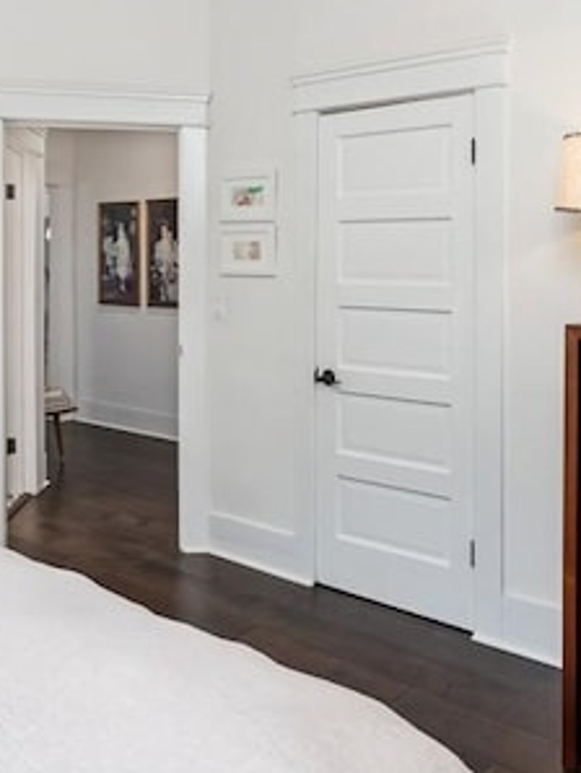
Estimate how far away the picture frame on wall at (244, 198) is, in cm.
358.8
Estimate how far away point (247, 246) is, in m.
3.600
